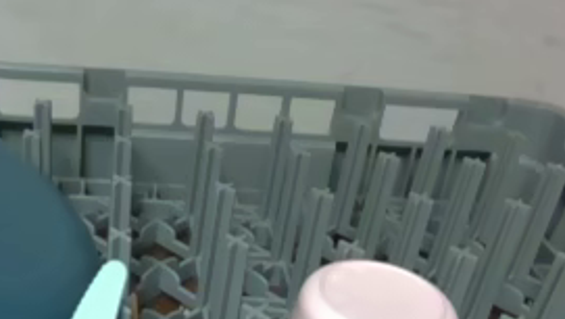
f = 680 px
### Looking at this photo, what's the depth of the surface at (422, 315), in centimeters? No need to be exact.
25 centimeters

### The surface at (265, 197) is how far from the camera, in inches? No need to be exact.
20 inches

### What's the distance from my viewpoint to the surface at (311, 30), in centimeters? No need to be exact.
58 centimeters

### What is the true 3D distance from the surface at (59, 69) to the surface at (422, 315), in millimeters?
321 millimeters

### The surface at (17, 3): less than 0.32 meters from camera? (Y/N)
N

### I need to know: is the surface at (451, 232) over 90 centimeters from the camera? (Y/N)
N

